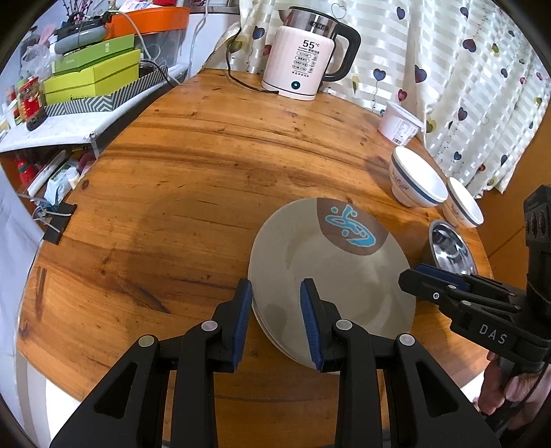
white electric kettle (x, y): (303, 65)
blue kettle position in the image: blue kettle not found
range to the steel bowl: 0.233 m
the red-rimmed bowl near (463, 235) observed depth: not visible
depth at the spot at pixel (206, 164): 0.228 m
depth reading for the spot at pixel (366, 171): 0.310 m
